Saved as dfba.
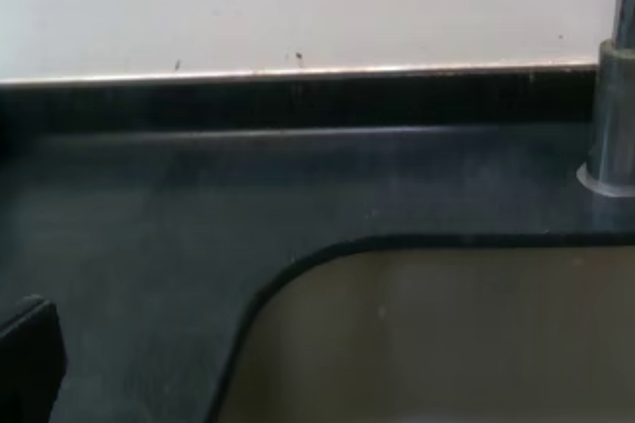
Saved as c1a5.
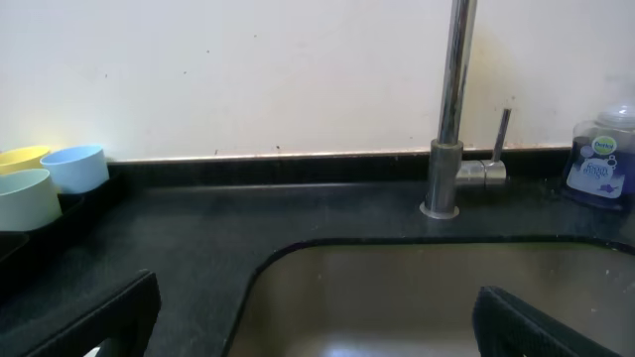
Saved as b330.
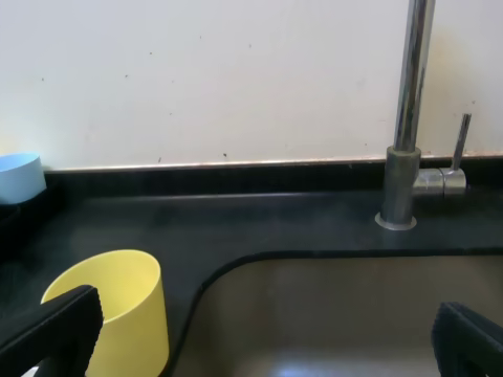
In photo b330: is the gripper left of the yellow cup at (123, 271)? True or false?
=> False
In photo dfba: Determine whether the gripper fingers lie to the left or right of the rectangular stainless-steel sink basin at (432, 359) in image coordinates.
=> left
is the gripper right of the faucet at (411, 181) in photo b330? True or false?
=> False
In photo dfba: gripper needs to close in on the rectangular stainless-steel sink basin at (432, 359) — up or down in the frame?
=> down
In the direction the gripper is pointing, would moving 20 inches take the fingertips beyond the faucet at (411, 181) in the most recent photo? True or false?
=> True
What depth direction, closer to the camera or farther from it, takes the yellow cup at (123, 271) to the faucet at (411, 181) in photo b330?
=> farther
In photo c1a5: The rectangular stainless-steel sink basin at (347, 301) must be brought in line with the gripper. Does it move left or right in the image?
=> left
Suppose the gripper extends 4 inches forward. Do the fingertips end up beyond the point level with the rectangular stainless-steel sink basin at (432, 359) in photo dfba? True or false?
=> False
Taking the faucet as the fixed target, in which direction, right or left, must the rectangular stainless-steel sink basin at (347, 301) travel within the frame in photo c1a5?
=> right
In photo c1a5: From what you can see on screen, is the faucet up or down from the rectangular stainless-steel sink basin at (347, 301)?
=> up
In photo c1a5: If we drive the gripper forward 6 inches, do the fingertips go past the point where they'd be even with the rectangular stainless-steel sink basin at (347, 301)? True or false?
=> False
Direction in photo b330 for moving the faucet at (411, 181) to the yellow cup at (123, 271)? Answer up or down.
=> down
